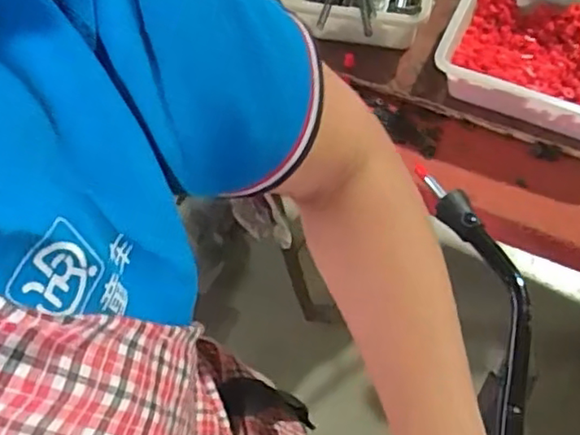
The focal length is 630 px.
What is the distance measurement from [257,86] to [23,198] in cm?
11.2

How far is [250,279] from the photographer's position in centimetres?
147.0

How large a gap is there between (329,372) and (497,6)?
2.936 feet

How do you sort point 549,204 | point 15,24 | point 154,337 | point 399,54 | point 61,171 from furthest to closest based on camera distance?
point 399,54, point 549,204, point 154,337, point 61,171, point 15,24

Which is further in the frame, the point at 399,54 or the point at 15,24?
the point at 399,54

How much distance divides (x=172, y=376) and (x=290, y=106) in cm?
12.5

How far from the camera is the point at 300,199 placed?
369mm

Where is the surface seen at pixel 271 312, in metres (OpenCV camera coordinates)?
(-0.038, 0.214, 1.450)

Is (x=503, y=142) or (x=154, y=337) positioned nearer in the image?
(x=154, y=337)

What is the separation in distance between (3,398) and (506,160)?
24.76 inches

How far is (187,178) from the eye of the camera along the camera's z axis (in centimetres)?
27.9

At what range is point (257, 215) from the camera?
3.193 feet

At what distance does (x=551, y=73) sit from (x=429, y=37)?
6.27 inches

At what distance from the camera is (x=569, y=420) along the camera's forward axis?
4.213ft

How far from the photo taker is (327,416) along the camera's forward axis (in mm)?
1341

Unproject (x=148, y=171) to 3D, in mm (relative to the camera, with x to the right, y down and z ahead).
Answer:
(-52, -17, 245)

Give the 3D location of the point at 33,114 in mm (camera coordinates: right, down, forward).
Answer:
(-73, -30, 193)

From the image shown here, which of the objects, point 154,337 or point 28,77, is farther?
point 154,337

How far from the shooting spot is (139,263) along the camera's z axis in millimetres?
259

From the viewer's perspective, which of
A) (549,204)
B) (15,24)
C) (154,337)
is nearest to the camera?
(15,24)

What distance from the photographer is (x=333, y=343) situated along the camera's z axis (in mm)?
1402

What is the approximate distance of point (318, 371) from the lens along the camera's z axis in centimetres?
140.2

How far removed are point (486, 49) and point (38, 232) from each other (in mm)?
654
